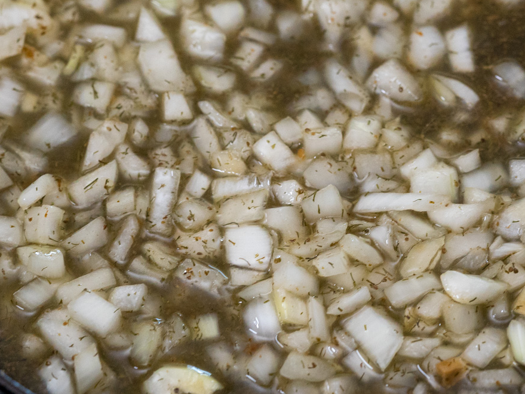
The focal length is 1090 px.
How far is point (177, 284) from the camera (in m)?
0.261
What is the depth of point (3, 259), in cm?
26.3
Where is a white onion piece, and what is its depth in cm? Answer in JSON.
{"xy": [471, 288], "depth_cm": 25.4}
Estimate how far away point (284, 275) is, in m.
0.256
